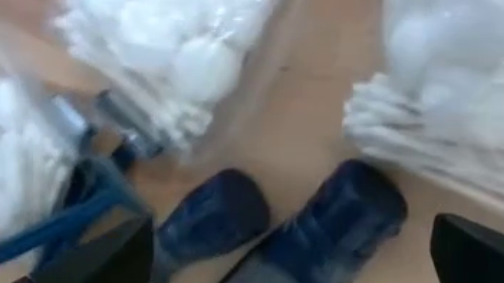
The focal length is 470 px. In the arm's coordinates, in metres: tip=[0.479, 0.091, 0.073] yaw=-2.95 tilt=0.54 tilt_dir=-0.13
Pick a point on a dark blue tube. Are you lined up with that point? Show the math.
Dark blue tube: at (308, 257)
Spot straight below the gripper: (369, 192)
Gap right in the image ≈ -0.020 m
Gap up in the image ≈ -0.027 m
Image right, in the arm's axes = (cos(yaw), sin(yaw)) = (cos(-2.95), sin(-2.95)) = (-0.982, -0.190)
Image up, in the arm's axes = (-sin(yaw), cos(yaw)) = (0.190, -0.982)
Move = gap right · image right + gap up · image up = -0.020 · (-0.982, -0.190) + (-0.027) · (0.190, -0.982) = (0.015, 0.030) m
New position = tip + move = (0.479, 0.091) + (0.015, 0.030) = (0.494, 0.121) m
Length of the move = √(0.015² + 0.030²) = 0.034 m
Lined up (within 0.02 m)? 0.034 ≥ 0.02, so no
